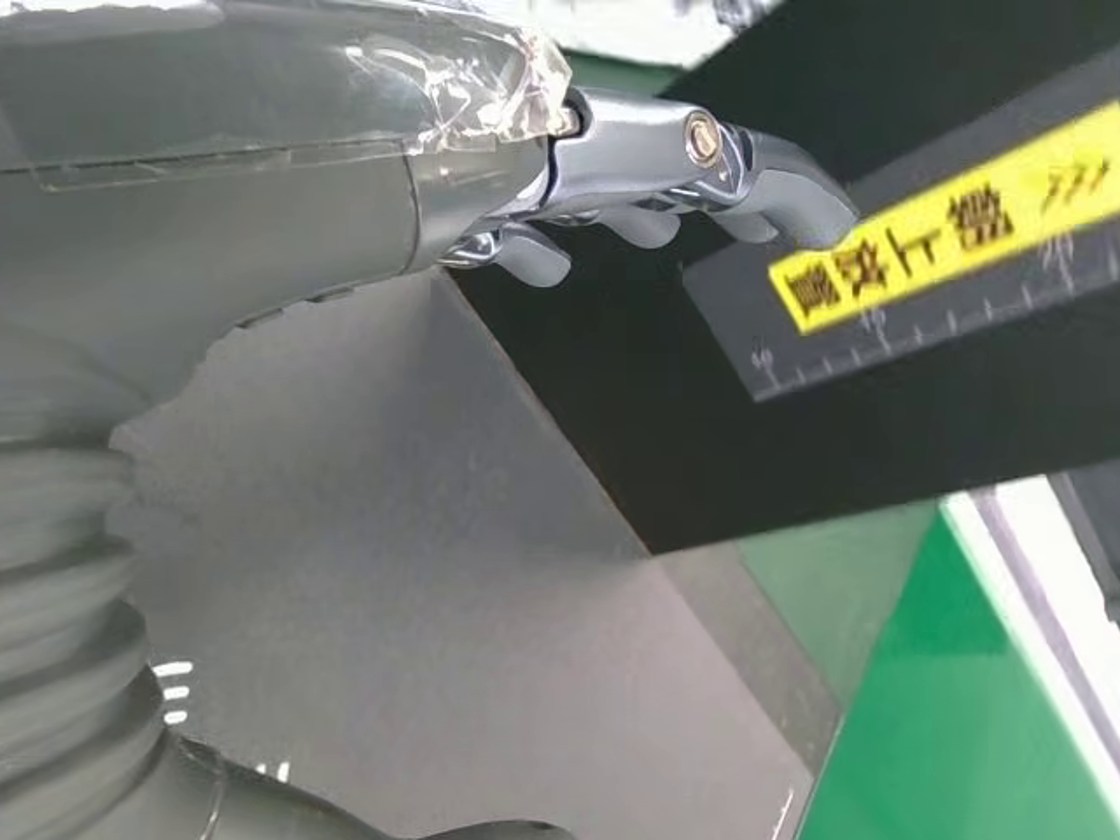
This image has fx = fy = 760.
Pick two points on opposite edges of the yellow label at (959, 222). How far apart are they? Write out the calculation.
Real span: about 2.0 cm
Endpoints: (941, 184), (979, 265)
Apparent span = sqrt((979 - 941)^2 + (265 - 184)^2) = 89 px
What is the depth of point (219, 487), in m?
0.188
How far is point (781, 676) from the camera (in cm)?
31.9
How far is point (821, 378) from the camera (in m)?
0.204
